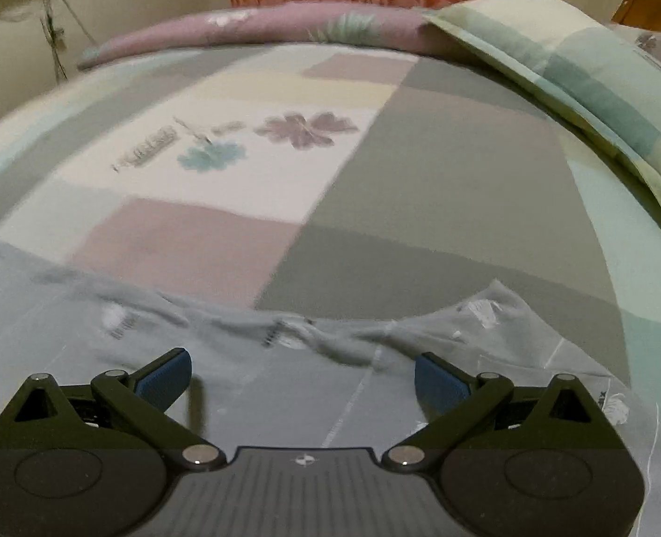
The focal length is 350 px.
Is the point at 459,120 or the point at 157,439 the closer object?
the point at 157,439

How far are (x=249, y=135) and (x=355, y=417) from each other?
0.319 m

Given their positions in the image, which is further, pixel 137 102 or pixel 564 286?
pixel 137 102

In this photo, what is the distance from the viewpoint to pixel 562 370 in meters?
0.150

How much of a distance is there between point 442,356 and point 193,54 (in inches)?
37.69

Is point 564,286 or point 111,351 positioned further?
point 564,286

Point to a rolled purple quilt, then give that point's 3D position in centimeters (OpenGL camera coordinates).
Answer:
(269,27), at (-15.0, 64.0, -74.8)

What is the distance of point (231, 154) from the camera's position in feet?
1.072

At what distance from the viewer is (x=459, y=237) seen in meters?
0.235

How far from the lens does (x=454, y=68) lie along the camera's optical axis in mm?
601

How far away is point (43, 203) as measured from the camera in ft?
0.913

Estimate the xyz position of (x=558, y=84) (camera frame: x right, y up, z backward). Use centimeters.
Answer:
(36.4, 28.9, -40.3)

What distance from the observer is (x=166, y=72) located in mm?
622

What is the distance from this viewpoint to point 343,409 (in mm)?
147

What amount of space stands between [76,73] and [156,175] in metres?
1.913

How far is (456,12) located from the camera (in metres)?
0.566

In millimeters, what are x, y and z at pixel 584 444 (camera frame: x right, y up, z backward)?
(52, -35, -49)

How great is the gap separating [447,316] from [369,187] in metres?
0.145
